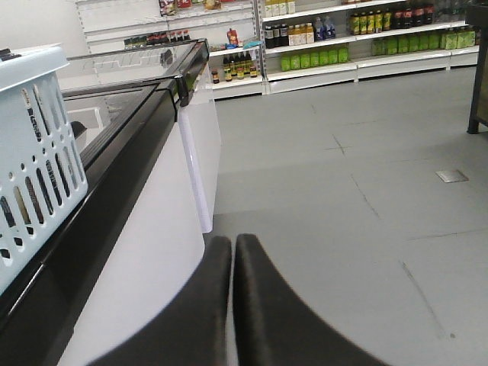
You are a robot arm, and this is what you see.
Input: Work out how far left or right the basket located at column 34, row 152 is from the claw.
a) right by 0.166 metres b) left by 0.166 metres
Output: b
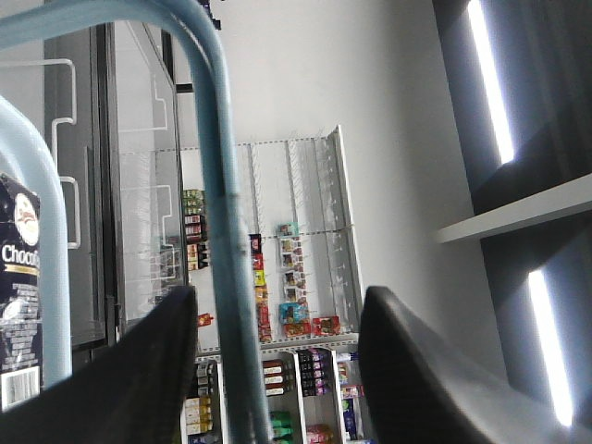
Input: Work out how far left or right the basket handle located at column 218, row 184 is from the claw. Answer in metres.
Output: Left by 0.016 metres.
